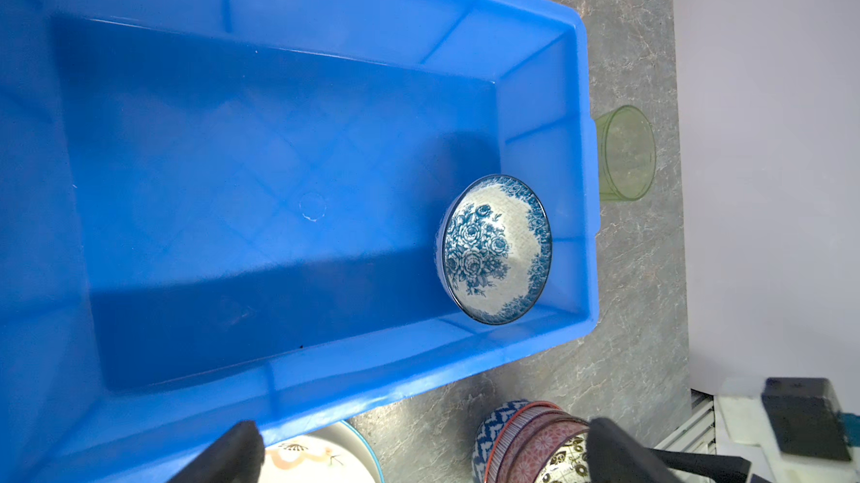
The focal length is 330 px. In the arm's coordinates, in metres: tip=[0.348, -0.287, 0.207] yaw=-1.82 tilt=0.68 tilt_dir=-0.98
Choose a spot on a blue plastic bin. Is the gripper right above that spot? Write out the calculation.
Blue plastic bin: pixel (399, 381)
Going straight down, the gripper lands at: (302, 328)
Offset right in the image ~ 0.041 m
Offset up in the image ~ -0.019 m
Image right, in the arm's axes = (cos(yaw), sin(yaw)) = (cos(-1.82), sin(-1.82)) = (-0.247, -0.969)
Image up, in the arm's axes = (-sin(yaw), cos(yaw)) = (0.969, -0.247)
Move = offset right * image right + offset up * image up = 0.041 * (-0.247, -0.969) + (-0.019) * (0.969, -0.247) = (-0.029, -0.035) m
Target = tip + move = (0.348, -0.287) + (-0.029, -0.035) = (0.319, -0.322) m
Length of the move = sqrt((-0.029)**2 + (-0.035)**2) = 0.045 m
Lined up (within 0.02 m)? 0.045 >= 0.02, so no
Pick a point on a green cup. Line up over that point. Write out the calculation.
Green cup: pixel (623, 152)
Going straight down, the gripper lands at: (302, 328)
Offset right in the image ~ 0.265 m
Offset up in the image ~ 0.142 m
Image right, in the arm's axes = (cos(yaw), sin(yaw)) = (cos(-1.82), sin(-1.82)) = (-0.247, -0.969)
Image up, in the arm's axes = (-sin(yaw), cos(yaw)) = (0.969, -0.247)
Move = offset right * image right + offset up * image up = 0.265 * (-0.247, -0.969) + 0.142 * (0.969, -0.247) = (0.072, -0.292) m
Target = tip + move = (0.348, -0.287) + (0.072, -0.292) = (0.420, -0.579) m
Length of the move = sqrt(0.072**2 + (-0.292)**2) = 0.301 m
Lined up before the move (within 0.02 m)? 0.301 >= 0.02, so no
